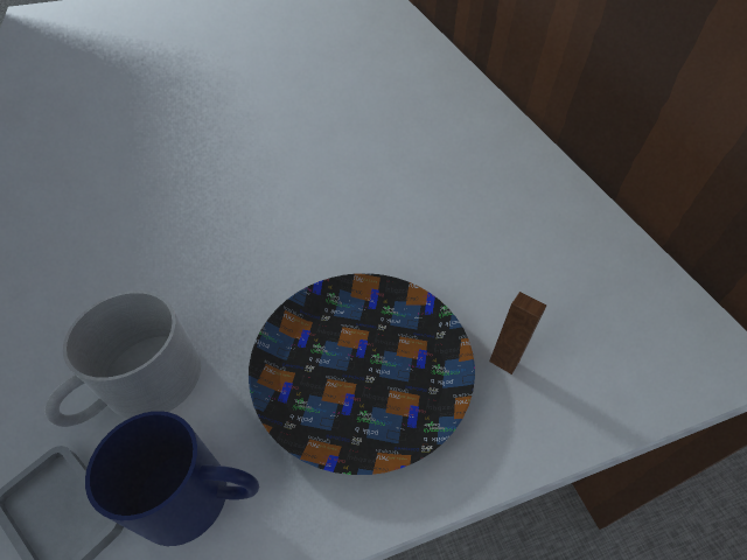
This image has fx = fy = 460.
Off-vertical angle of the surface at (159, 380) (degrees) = 0
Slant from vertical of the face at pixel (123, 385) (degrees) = 0
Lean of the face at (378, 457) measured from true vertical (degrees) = 57
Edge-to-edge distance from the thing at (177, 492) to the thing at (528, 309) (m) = 0.241
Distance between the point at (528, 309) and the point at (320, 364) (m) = 0.205
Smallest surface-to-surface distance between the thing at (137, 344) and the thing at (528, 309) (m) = 0.289
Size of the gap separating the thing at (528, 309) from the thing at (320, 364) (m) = 0.021
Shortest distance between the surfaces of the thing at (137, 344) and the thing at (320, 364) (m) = 0.054
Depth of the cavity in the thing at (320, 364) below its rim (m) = 0.017
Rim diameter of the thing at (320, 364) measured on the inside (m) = 0.211
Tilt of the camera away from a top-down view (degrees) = 39
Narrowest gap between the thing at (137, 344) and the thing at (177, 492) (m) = 0.043
